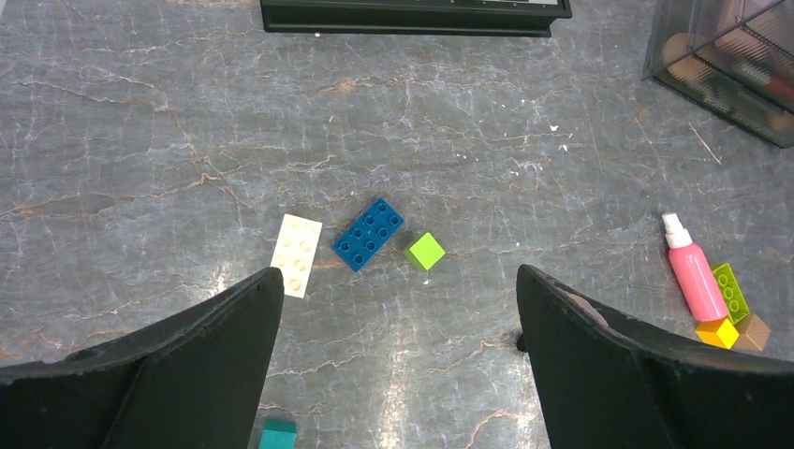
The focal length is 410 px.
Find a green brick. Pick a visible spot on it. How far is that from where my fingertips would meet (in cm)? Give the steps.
Where the fingertips would meet: pixel (397, 276), depth ≈ 14.9 cm
Green brick: pixel (723, 273), depth ≈ 46.4 cm
Ahead = object depth - fingertip depth = 46.4 - 14.9 = 31.5 cm
Right of the fingertips ≈ 37.3 cm
Down from the fingertips ≈ 3.7 cm
Straight-line distance = √(ahead² + right² + down²) = √(31.5² + 37.3² + 3.7²) = 49.0 cm
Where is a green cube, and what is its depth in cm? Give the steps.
Location: (422, 252)
Edge pixels: (412, 262), (436, 242)
Size in the image = √((436 - 412)² + (262 - 242)²) = 31 px
Physical size ≈ 2.8 cm
Distance = focal length · physical size / size in the image = 410 · 2.8 / 31 = 37.0 cm
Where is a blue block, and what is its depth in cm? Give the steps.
Location: (378, 222)
Edge pixels: (344, 259), (392, 208)
Size in the image = √((392 - 344)² + (259 - 208)²) = 70 px
Physical size ≈ 6.3 cm
Distance = focal length · physical size / size in the image = 410 · 6.3 / 70 = 36.9 cm
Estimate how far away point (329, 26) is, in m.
0.379
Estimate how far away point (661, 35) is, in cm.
49.3
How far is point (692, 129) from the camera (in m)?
0.511
